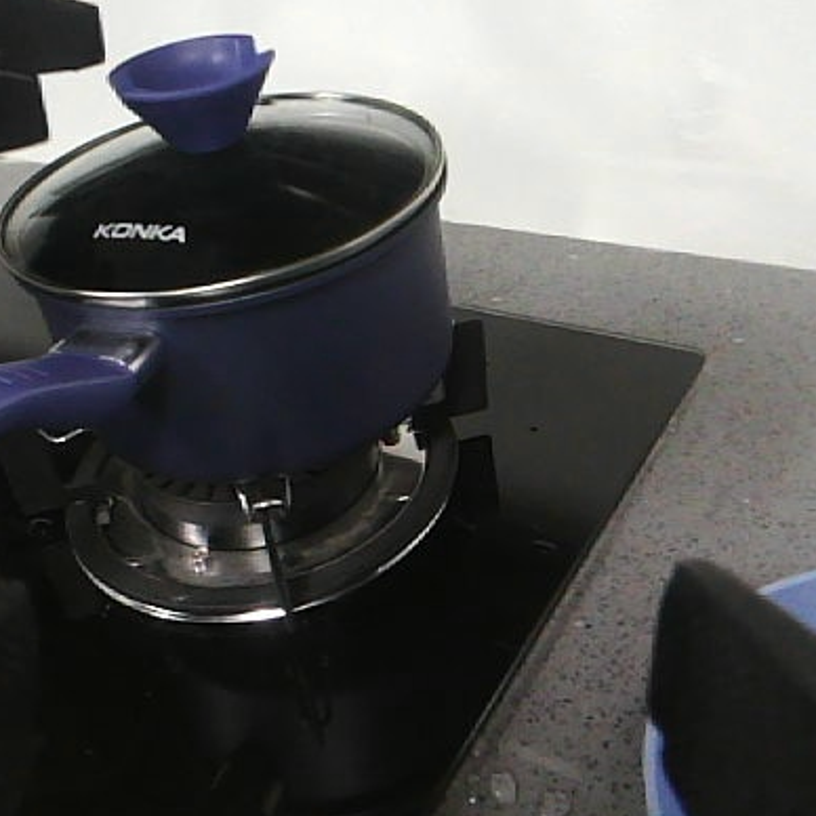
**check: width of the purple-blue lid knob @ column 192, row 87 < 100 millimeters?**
Yes

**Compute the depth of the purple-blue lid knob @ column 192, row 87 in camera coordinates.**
The distance between the lens and the purple-blue lid knob @ column 192, row 87 is 16 inches.

